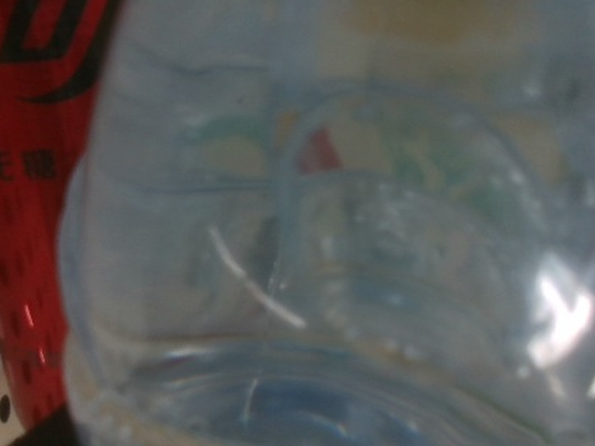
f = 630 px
pixel (61, 436) distance to camera = 8.5 centimeters
measured depth of pixel (465, 420) = 13.2 centimeters
camera proximity pixel (246, 421) vs pixel (86, 279) = pixel (246, 421)
pixel (73, 380) depth value = 14.4 centimeters
